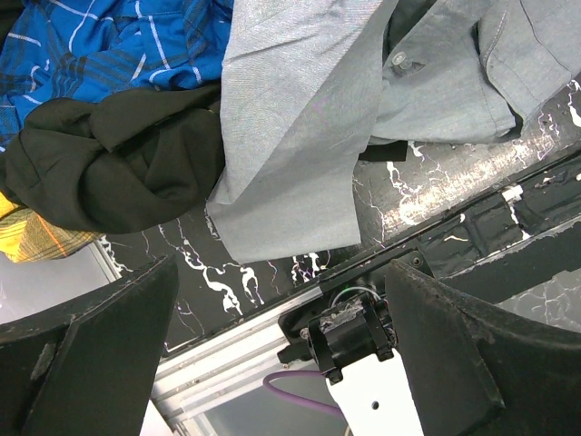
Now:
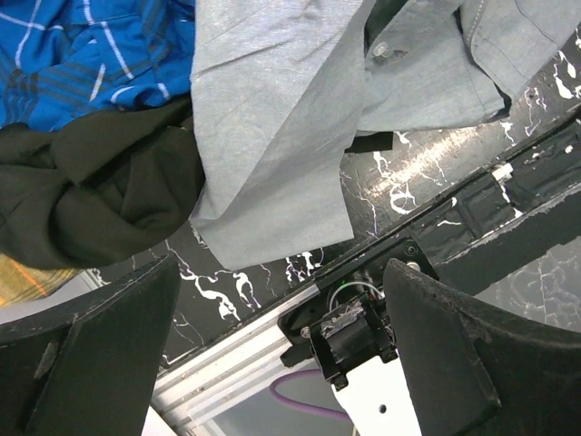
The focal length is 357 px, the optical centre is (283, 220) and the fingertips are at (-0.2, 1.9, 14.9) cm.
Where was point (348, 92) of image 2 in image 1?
[364, 92]
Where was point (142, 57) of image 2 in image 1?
[180, 51]
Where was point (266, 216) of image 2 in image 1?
[278, 213]
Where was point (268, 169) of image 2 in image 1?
[284, 157]
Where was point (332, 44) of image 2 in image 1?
[352, 40]
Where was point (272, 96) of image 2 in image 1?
[294, 85]
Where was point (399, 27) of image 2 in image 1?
[417, 38]
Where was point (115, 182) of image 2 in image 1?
[143, 153]
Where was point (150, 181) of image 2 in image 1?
[174, 155]
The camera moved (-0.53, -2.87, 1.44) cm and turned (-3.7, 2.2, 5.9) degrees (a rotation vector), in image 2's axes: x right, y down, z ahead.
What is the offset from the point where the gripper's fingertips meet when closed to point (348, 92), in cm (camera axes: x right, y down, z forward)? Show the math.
Same point in image 1: (364, 92)
Lens distortion: small
Corrected for the turn = (364, 92) rotated by (3.7, -2.2, -5.9) degrees = (337, 59)
Disparity in y = 59 - 92 = -33 px
Pixels from centre = 59 - 220 = -161 px
Depth = (focal length * move down - pixels from centre * move ahead) / disparity = (357 * (-2.87) - (-161) * 1.44) / (-33) = (-1024.59 - (-231.84)) / (-33) = -792.75 / (-33) = 24.0 cm
Right of the camera = (x - centre x) * depth / focal length = (348 - 283) * 24.0 / 357 = 4.4 cm
Down from the camera = (y - centre y) * depth / focal length = (92 - 220) * 24.0 / 357 = -8.6 cm
Offset = (right, down, depth) - fingertips = (4.4, -8.6, 24.0) - (-0.2, 1.9, 14.9) = (4.6, -10.5, 9.1) cm
Would closing now pinch that exact spot? no
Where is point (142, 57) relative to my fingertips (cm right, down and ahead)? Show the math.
Same point in image 1: (180, 51)
Lens distortion: small
Corrected for the turn = (180, 51) rotated by (3.7, -2.2, -5.9) degrees = (142, 32)
Disparity in y = 32 - 57 = -25 px
Pixels from centre = 32 - 220 = -188 px
Depth = (focal length * move down - pixels from centre * move ahead) / disparity = (357 * (-2.87) - (-188) * 1.44) / (-25) = (-1024.59 - (-270.72)) / (-25) = -753.87 / (-25) = 30.2 cm
Right of the camera ≈ -12.2 cm
Down from the camera ≈ -13.9 cm
Offset = (right, down, depth) - fingertips = (-12.2, -13.9, 30.2) - (-0.2, 1.9, 14.9) = (-12.0, -15.8, 15.3) cm
Would closing now pinch that exact spot? no
